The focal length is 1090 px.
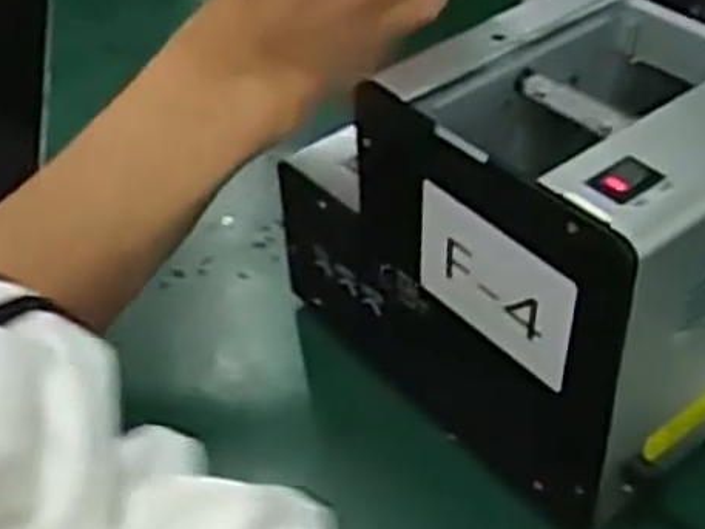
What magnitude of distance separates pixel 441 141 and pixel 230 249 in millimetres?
205

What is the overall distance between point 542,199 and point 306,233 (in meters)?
0.161

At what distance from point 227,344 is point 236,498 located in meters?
0.200

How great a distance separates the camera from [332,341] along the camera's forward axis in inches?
18.73

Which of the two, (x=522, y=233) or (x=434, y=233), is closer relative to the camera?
(x=522, y=233)

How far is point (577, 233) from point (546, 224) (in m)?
0.012

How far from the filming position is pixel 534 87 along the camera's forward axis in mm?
397

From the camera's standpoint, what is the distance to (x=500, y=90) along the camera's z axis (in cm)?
39.9

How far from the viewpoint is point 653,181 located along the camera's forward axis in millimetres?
322

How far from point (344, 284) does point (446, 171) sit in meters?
0.109

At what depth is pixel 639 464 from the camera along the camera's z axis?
388 millimetres

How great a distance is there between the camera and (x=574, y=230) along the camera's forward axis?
31.9 cm

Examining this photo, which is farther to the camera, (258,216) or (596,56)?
(258,216)

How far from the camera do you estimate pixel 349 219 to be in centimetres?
43.0

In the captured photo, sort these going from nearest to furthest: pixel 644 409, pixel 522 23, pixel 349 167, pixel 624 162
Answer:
pixel 624 162 → pixel 644 409 → pixel 522 23 → pixel 349 167

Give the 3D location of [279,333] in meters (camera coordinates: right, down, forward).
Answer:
(-0.033, 0.032, 0.504)

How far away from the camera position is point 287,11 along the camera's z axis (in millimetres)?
403

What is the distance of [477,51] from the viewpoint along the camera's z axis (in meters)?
0.382

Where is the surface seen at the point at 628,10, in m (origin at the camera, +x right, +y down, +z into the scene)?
(0.106, -0.098, 0.417)

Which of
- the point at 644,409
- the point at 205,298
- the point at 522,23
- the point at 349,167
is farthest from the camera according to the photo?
the point at 205,298

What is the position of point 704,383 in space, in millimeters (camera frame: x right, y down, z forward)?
(130, 44, 395)

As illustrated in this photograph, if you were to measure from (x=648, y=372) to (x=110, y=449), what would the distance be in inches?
6.75

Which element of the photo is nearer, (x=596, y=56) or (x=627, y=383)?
(x=627, y=383)
